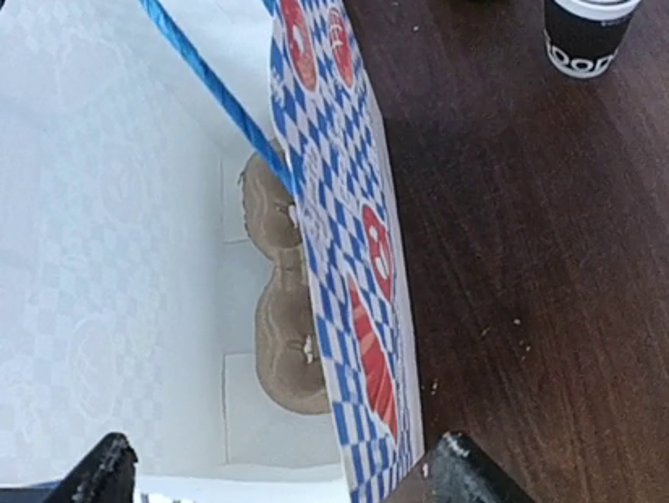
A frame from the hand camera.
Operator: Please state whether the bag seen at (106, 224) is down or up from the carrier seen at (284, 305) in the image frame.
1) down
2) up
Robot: 2) up
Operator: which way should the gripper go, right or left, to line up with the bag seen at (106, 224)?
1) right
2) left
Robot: 2) left
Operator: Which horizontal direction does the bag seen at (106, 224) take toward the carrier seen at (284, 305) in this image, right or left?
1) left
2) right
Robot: 2) right
